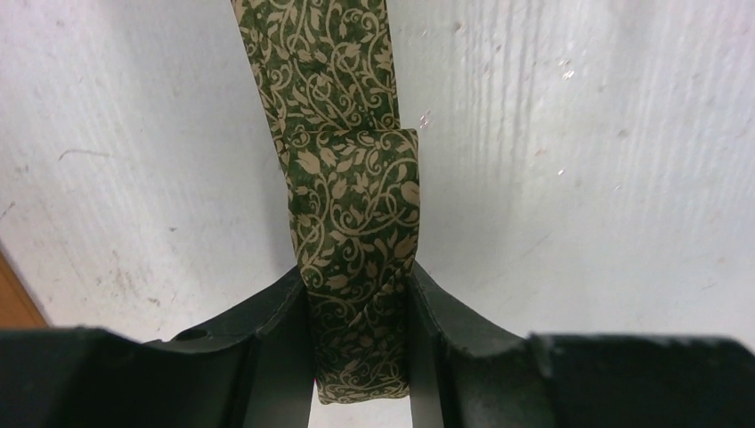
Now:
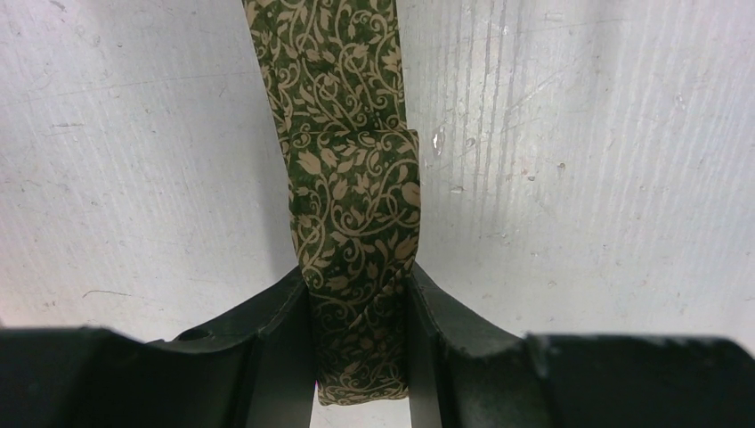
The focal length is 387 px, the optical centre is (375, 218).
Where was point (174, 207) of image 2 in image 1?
[157, 27]
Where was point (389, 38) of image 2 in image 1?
moved
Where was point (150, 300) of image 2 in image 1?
[137, 162]
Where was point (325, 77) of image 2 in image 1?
moved
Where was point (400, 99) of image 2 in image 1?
moved
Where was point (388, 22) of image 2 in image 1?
moved
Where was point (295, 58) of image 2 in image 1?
moved
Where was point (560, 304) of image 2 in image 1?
[631, 165]
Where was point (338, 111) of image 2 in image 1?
moved
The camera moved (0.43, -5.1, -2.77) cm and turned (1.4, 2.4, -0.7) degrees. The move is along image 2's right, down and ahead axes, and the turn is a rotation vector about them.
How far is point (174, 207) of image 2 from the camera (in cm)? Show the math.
Match in image 1: (157, 27)
Lens distortion: small
With the camera's turn undone = (157, 27) rotated by (-1.4, -2.4, 0.7) degrees = (140, 31)
Parallax in y = 31 − 207 = -176 px
Pixels from centre = 31 − 218 = -187 px
Depth = (focal length × move down − pixels from centre × move ahead) / parallax = (387 × (-5.1) − (-187) × (-2.77)) / (-176) = (-1973.7 − 517.99) / (-176) = -2491.69 / (-176) = 14.2 cm
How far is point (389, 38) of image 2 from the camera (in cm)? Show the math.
Match in image 1: it moved, so can't triangulate
Estimated depth ≈ 10.7 cm
